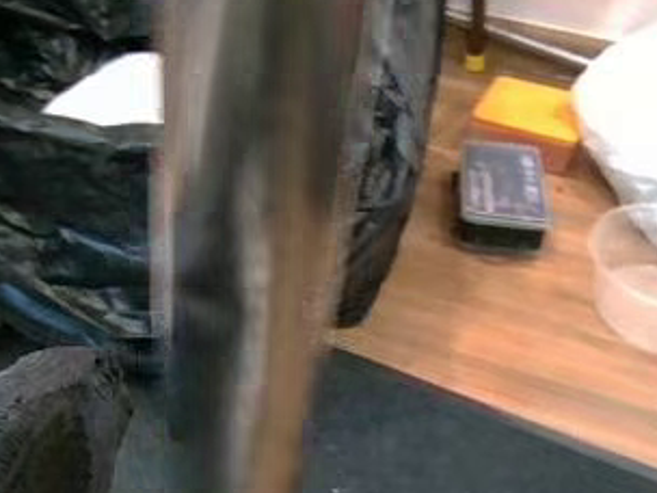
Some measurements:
**For the spot at <63, 182> and the spot at <502, 223>, which is farther from the camera?**
The spot at <502, 223> is deeper.

**How far does the camera sit from the spot at <627, 305>?**
Its depth is about 81 cm.

**I want to know how far the spot at <111, 424> is from the spot at <403, 364>.**
That's roughly 68 cm.

